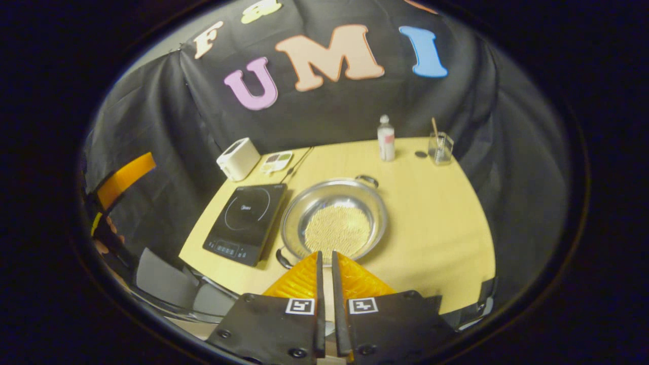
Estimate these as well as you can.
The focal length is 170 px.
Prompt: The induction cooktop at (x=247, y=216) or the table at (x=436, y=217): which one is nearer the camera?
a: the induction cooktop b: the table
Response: b

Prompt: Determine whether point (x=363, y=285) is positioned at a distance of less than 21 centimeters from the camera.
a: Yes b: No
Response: a

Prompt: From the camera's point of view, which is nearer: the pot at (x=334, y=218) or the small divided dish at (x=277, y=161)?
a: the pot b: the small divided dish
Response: a

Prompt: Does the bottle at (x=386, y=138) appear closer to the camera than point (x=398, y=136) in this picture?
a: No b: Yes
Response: b

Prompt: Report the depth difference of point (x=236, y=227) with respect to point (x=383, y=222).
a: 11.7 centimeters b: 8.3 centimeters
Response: a

